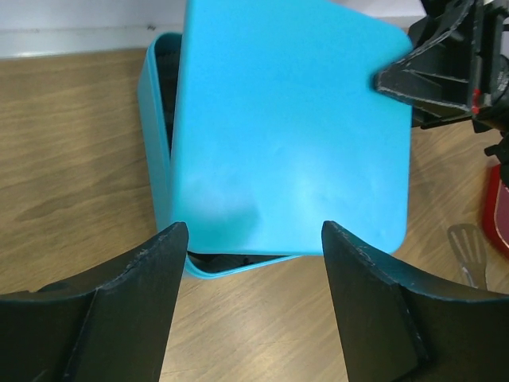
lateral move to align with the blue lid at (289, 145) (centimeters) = right: 2.5
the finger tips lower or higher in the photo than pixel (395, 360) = higher
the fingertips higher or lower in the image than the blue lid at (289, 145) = lower
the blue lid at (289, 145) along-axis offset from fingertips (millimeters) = 76
